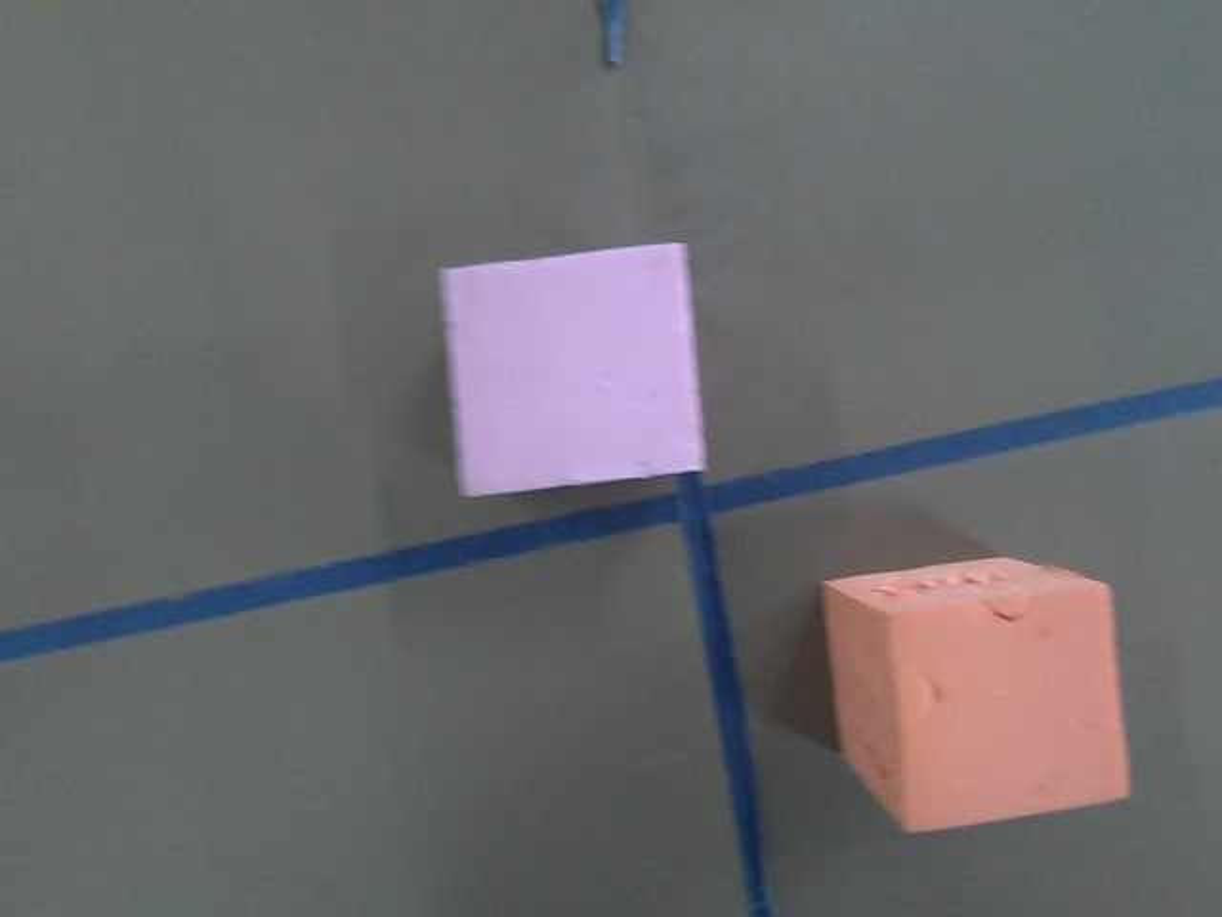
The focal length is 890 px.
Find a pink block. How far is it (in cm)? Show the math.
Location: (974, 669)
Opposite edges: (838, 707), (1117, 676)
Size in the image = sqrt((1117 - 838)^2 + (707 - 676)^2) = 281 px
Physical size: about 8.1 cm
Depth = focal length * physical size / size in the image = 890 * 8.1 / 281 = 25.7 cm
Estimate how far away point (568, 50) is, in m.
0.28
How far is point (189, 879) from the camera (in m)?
0.28
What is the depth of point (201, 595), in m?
0.28
